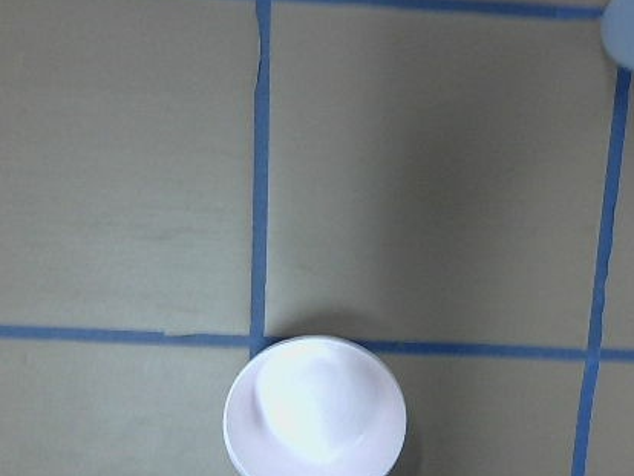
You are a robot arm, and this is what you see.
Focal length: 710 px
Based on this photo, what's the distance between the spot at (235, 234) and the spot at (26, 136) (mm)?
Answer:
150 mm.
Find the depth of the spot at (262, 363). Report lengths in mm.
Answer:
488 mm.
What is the Euclidean distance between the spot at (242, 430) and the spot at (475, 317) (mm)?
Answer:
179 mm.
In this image, is the spot at (241, 276) over 1000 mm away from the camera? (yes/no)
Answer:
No.
What's the straight distance from the spot at (262, 363) over to the spot at (241, 276) (mm)?
Answer:
62 mm.
Tell me if the spot at (242, 430) is nearer to the camera than 630 mm. (yes/no)
Answer:
Yes.
For this image, determine the depth of the spot at (26, 136). Report lengths in mm.
Answer:
492 mm.
